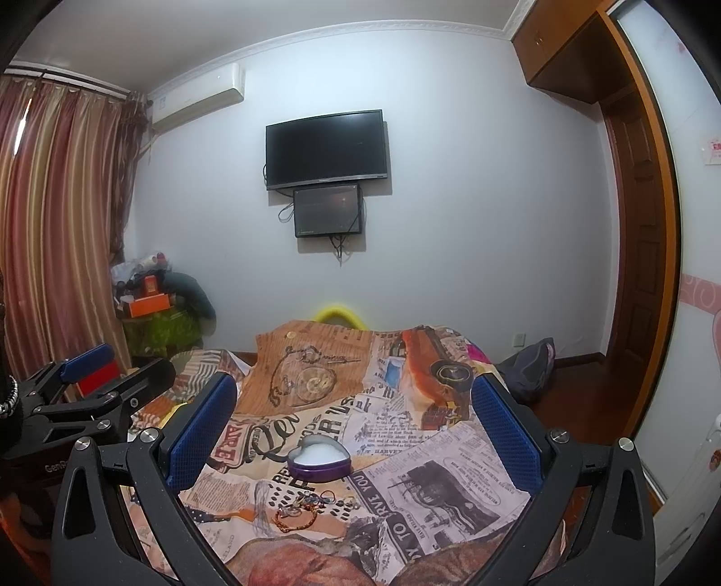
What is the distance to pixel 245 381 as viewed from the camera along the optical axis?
86.8cm

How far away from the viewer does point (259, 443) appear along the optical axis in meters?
0.474

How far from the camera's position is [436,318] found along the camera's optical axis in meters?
1.657

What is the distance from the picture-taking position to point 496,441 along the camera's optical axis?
87 mm

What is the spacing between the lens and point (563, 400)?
4.150ft

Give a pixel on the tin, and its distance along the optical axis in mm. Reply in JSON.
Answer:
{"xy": [318, 459], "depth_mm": 401}

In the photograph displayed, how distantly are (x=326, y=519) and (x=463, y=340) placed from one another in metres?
0.818

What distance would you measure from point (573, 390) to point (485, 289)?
94.7cm

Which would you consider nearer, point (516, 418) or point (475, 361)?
point (516, 418)

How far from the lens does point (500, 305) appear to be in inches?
62.23

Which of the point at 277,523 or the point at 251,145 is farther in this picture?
the point at 251,145

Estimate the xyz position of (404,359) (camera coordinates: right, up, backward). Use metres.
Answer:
(0.183, -0.210, -0.933)

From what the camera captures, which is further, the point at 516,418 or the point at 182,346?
the point at 182,346

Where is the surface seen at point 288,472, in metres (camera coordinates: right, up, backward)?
(-0.101, -0.282, -0.380)

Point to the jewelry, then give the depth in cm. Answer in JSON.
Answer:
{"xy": [311, 507], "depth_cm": 29.9}

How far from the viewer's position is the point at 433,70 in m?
1.291

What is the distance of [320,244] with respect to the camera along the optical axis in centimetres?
164.5

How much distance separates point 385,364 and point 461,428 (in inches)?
15.96

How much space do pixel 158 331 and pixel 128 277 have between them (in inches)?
20.20
